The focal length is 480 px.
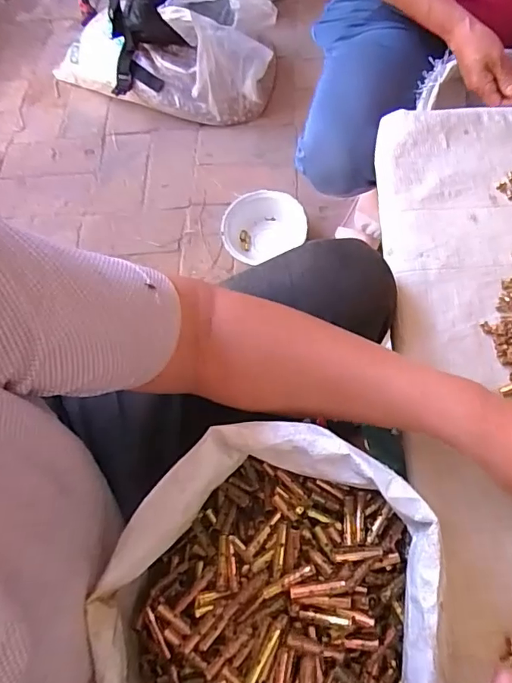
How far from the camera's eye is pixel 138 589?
0.46 m

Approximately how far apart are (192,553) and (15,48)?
1389 mm

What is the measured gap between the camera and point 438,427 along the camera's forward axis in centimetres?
35.0

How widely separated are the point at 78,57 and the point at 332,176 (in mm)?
863

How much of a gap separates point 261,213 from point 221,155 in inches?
7.97

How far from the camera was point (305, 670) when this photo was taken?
363 millimetres

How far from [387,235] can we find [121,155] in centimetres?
84.0

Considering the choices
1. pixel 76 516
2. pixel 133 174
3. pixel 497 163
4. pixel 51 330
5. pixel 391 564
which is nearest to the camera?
pixel 51 330

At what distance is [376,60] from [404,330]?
40.2 centimetres

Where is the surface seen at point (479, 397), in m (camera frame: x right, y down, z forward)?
(0.169, 0.041, 0.346)

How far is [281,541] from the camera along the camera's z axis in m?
0.40

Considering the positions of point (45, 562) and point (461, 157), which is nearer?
point (45, 562)

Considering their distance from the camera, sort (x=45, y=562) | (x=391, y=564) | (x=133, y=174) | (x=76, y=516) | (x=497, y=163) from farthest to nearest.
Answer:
(x=133, y=174) → (x=497, y=163) → (x=391, y=564) → (x=76, y=516) → (x=45, y=562)

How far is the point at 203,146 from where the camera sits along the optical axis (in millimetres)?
1108

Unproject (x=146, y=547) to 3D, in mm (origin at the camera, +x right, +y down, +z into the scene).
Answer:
(-74, 147, 387)

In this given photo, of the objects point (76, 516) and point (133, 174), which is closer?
point (76, 516)

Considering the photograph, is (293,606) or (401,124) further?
(401,124)

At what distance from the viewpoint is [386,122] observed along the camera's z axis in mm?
571

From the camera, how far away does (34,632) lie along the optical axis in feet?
1.03

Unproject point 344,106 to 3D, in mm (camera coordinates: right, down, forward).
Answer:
(123, -324, 619)

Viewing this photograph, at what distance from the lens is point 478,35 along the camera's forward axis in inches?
21.05

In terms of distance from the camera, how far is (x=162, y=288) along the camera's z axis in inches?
13.68

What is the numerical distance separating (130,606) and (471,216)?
20.27 inches
